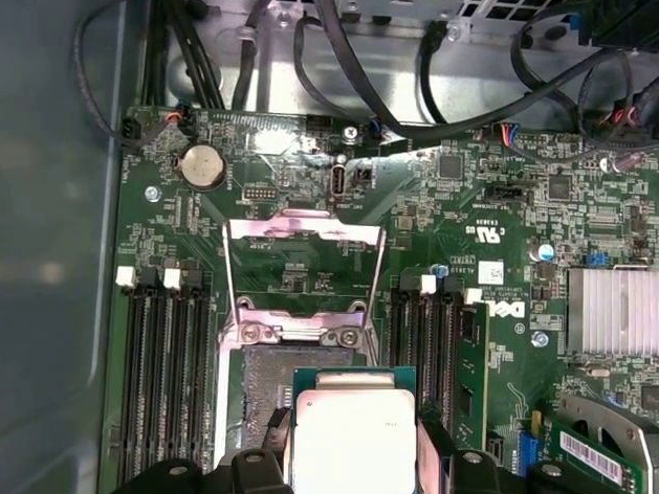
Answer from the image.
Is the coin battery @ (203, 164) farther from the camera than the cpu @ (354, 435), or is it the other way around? the coin battery
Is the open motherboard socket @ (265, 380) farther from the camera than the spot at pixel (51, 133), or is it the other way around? the open motherboard socket @ (265, 380)
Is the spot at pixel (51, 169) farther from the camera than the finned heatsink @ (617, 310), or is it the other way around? the finned heatsink @ (617, 310)
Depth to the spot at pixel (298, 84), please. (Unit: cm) 22.4cm
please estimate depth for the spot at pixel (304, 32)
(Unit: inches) 8.9in
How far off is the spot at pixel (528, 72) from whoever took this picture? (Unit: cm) 20.3cm
